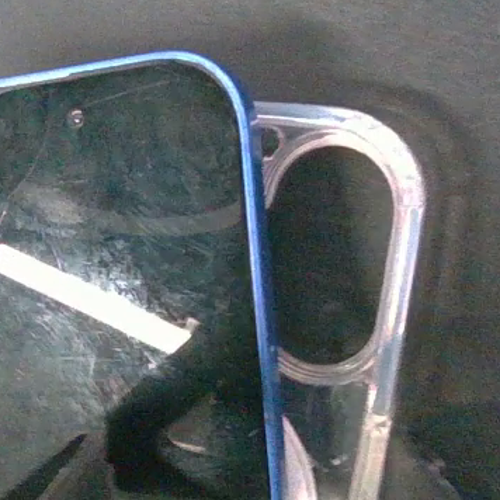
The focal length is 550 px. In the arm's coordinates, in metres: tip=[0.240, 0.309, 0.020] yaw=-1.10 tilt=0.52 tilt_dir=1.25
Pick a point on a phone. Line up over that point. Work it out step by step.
Phone: pixel (77, 207)
Going straight down, the gripper lands at: (248, 459)
Gap right in the picture ≈ -0.026 m
Gap up in the picture ≈ 0.044 m
Picture right, in the arm's axes = (cos(yaw), sin(yaw)) = (cos(-1.10), sin(-1.10)) = (0.454, -0.891)
Picture up, in the arm's axes = (-sin(yaw), cos(yaw)) = (0.891, 0.454)
Move = gap right × picture right + gap up × picture up = -0.026 × (0.454, -0.891) + 0.044 × (0.891, 0.454) = (0.027, 0.043) m
Target = tip + move = (0.240, 0.309) + (0.027, 0.043) = (0.267, 0.352) m
Length of the move = √(0.027² + 0.043²) = 0.051 m
Lined up before the move (within 0.02 m)? 0.051 ≥ 0.02, so no
